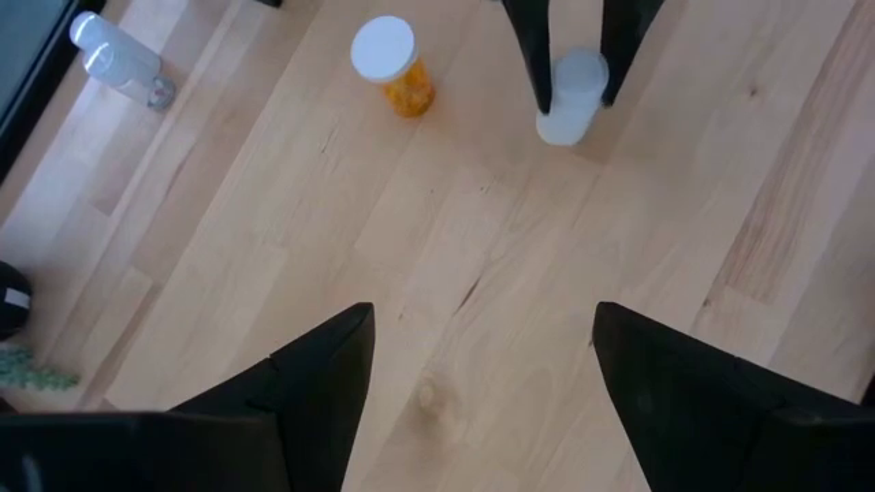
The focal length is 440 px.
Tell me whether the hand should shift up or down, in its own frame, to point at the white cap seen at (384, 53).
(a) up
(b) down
a

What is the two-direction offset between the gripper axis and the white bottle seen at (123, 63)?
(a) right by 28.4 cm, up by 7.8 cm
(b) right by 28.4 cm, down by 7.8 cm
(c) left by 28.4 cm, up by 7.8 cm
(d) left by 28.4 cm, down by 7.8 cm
c

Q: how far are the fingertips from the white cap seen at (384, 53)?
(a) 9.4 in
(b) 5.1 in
a

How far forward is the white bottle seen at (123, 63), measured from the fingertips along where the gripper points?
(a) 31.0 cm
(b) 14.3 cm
a

